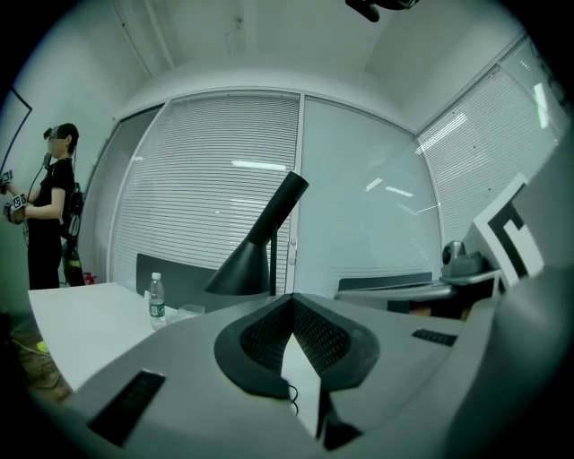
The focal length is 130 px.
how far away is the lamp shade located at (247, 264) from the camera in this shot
230 mm
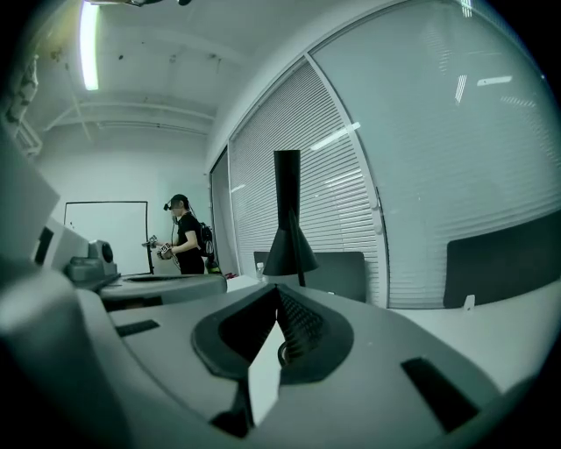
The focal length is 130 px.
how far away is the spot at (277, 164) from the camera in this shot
208 mm
